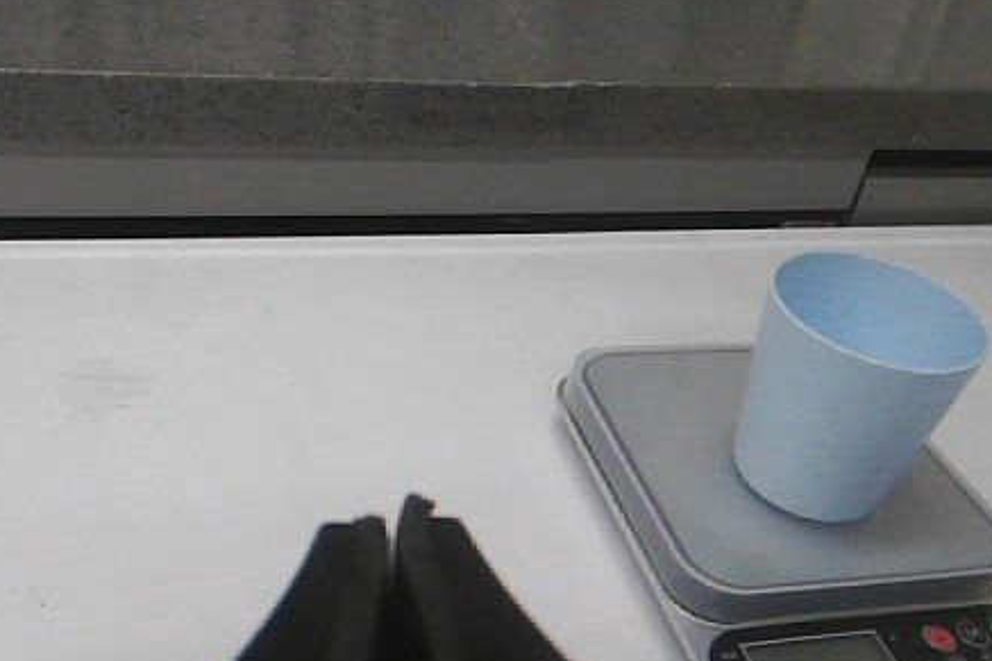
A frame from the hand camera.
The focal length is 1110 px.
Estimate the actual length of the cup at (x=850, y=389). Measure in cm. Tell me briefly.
The longest measurement of the cup at (x=850, y=389) is around 10.4 centimeters.

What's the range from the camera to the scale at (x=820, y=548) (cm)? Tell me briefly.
Relative to the camera, the scale at (x=820, y=548) sits at a depth of 41.7 centimeters.

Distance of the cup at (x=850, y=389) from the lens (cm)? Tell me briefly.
The range from the camera to the cup at (x=850, y=389) is 38.3 centimeters.

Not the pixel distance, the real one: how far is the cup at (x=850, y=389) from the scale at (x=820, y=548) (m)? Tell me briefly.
Measured in 3D, the distance from the cup at (x=850, y=389) to the scale at (x=820, y=548) is 0.069 meters.

